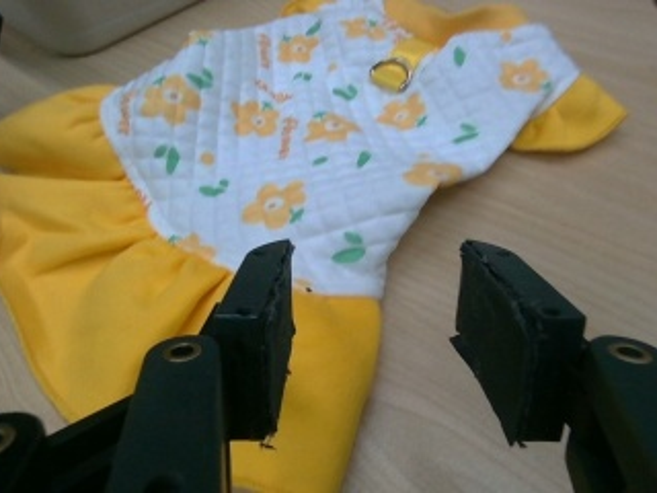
Relative to the camera, is the surface at (598, 356) nearer than the surface at (391, 280)? -> yes
Which is nearest the camera out of the surface at (411, 153) and the surface at (538, 337)? Use a full sentence. -> Of the surface at (411, 153) and the surface at (538, 337), the camera is closer to the surface at (538, 337).
Give me the direct distance from the surface at (411, 153) to the surface at (391, 280). Use a full sentence. -> A string stretched from the surface at (411, 153) to the surface at (391, 280) would measure 66 mm.
I want to know how far the surface at (42, 218) is from the camera. Use a full sentence. -> The surface at (42, 218) has a depth from the camera of 219 mm.
